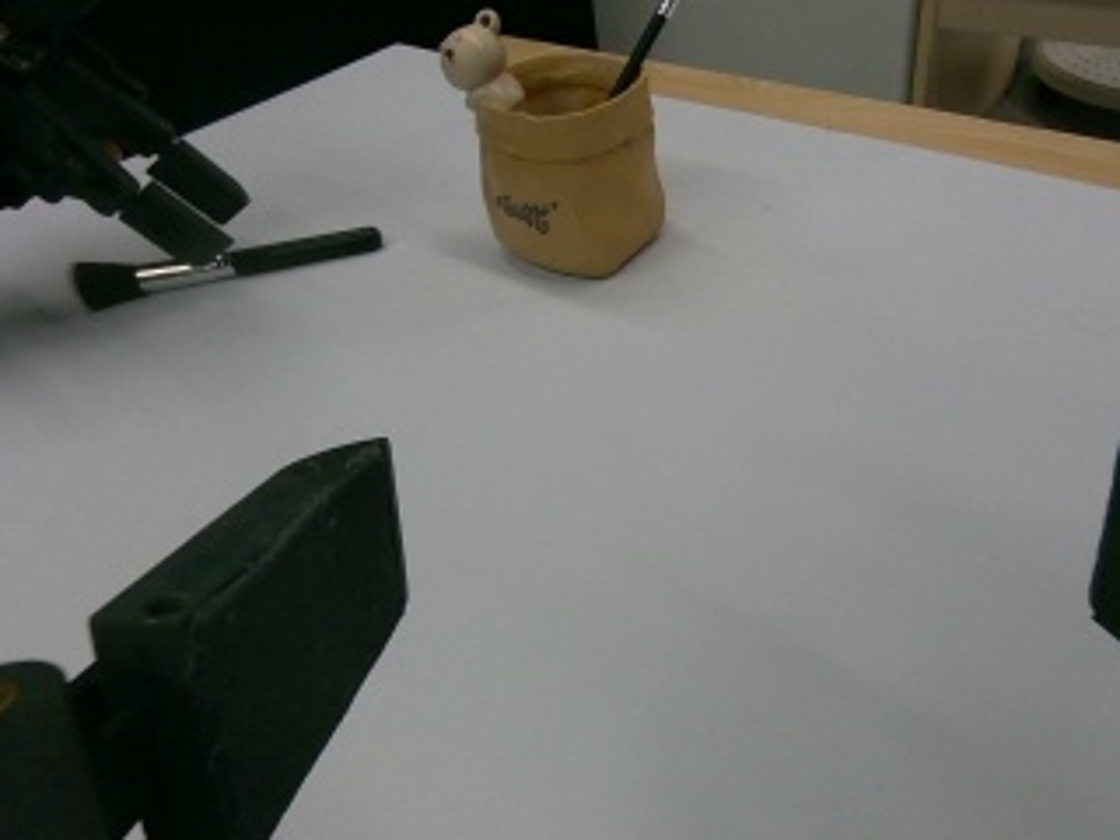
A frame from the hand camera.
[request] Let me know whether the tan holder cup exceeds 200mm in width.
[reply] no
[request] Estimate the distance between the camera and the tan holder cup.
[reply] about 319mm
